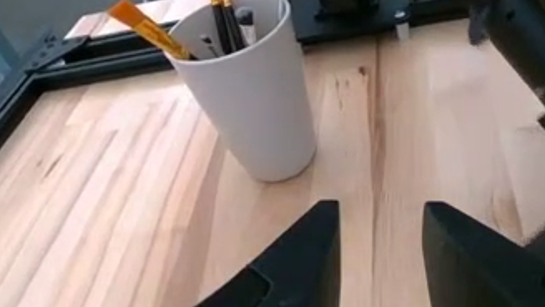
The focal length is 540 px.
Prompt: Which is the far one, the spot at (263, 287) or the spot at (130, 75)?
Response: The spot at (130, 75).

Prompt: i need the depth for the spot at (190, 63)
No need to be exact. Spell it out.
Response: Thirty-three centimetres.

Prompt: Along the viewing direction, how far away is the spot at (248, 206)? No need to be exact. Spell it out.
Response: Forty centimetres.

Prompt: Has the spot at (238, 289) got more than 4.9 centimetres of space between it and the camera?
Response: Yes.

Prompt: The spot at (67, 279) — depth? No need to be exact. Spell it out.
Response: Forty-one centimetres.

Prompt: distance camera the spot at (183, 223)
No need to be exact. Spell it out.
Response: Forty-one centimetres.

